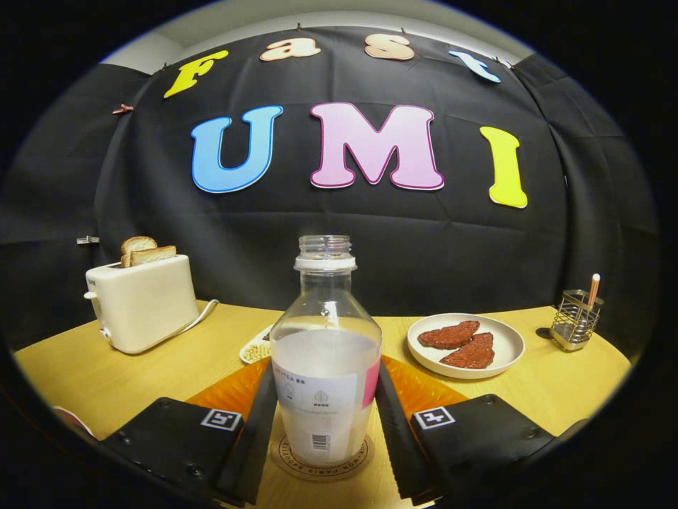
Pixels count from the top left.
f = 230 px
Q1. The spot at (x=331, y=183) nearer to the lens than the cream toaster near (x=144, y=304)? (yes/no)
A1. no

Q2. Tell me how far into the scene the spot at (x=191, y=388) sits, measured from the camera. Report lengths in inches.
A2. 8.0 inches

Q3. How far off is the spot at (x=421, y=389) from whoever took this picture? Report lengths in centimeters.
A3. 9.2 centimeters

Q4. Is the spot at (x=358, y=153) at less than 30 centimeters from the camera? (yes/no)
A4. no

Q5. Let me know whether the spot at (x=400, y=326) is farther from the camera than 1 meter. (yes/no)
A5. no

